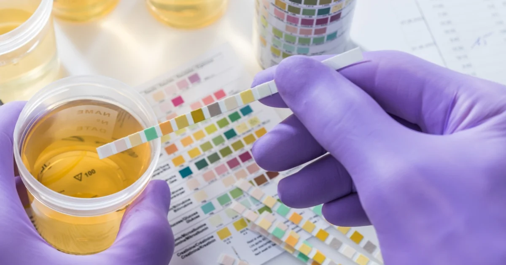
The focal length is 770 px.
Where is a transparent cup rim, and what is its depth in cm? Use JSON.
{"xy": [78, 202], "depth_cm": 31.0}
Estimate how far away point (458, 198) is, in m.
0.28
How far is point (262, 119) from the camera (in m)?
0.40
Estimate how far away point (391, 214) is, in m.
0.28
